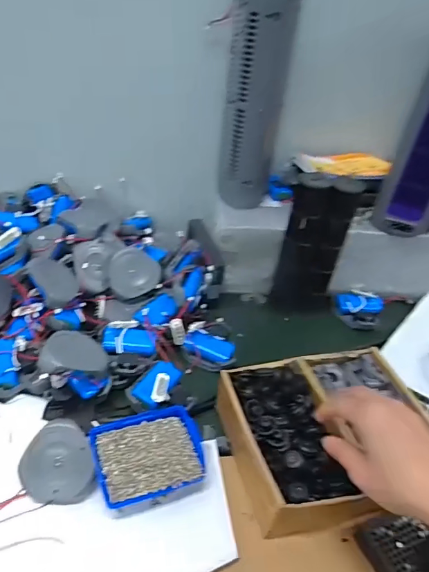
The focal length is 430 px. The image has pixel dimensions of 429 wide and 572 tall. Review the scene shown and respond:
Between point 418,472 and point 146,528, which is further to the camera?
point 146,528

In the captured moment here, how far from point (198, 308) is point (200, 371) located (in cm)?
10.1

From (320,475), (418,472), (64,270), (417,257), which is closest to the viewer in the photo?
(418,472)

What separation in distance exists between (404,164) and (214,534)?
53.2cm

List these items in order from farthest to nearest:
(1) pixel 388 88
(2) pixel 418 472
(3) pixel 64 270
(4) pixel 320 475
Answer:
(1) pixel 388 88, (3) pixel 64 270, (4) pixel 320 475, (2) pixel 418 472

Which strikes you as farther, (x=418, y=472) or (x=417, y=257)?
(x=417, y=257)

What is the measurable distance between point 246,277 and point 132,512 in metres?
0.40

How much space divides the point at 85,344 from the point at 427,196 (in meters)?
0.51

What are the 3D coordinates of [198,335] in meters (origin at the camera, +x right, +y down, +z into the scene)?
(-0.023, 0.068, 0.598)

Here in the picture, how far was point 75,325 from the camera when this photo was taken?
57.3 centimetres

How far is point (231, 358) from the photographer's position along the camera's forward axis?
0.58 meters

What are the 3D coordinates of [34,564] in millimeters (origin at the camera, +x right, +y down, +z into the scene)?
(-164, 253, 375)

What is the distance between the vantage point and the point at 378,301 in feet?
2.31

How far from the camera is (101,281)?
2.061 feet

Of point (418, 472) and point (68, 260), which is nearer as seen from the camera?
point (418, 472)

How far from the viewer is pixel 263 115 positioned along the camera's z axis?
2.028ft

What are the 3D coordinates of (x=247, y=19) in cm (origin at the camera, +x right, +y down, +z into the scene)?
(4.0, -33.8, 56.6)

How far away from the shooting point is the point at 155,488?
0.42 meters

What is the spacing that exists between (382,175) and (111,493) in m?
0.56

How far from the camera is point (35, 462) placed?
416 mm

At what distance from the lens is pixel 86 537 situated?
40.1 centimetres

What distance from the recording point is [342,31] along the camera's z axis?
52.93 inches

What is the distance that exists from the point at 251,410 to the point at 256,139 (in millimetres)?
381
